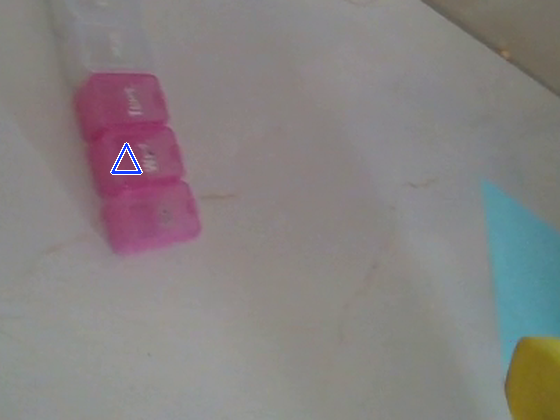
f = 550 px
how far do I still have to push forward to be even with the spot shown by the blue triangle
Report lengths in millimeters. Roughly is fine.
154 mm
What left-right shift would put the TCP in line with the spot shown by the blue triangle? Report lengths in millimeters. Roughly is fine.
Left by 47 mm
